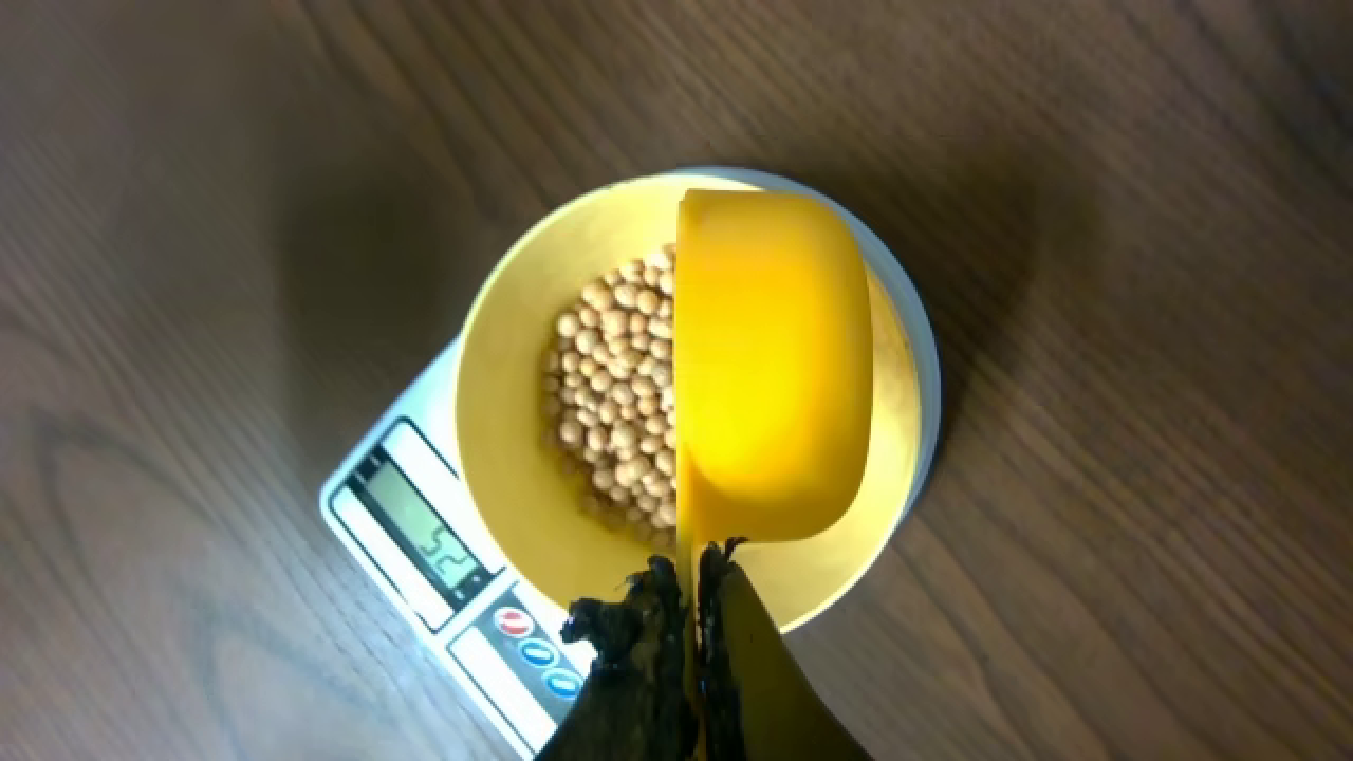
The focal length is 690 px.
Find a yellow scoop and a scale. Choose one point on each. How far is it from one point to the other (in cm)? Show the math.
Yellow scoop: at (772, 339), depth ≈ 10.5 cm
Scale: at (396, 508), depth ≈ 25.8 cm
Offset across the image ≈ 13.1 cm
Depth offset = 25.8 - 10.5 = 15.3 cm
Straight-line distance = √(offset across the image² + depth offset²) = √(13.1² + 15.3²) = 20.1 cm
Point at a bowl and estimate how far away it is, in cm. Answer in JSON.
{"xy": [571, 557], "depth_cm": 19.3}
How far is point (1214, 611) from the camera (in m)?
0.227
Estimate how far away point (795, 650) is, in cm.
25.3
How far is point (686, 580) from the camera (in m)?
0.091
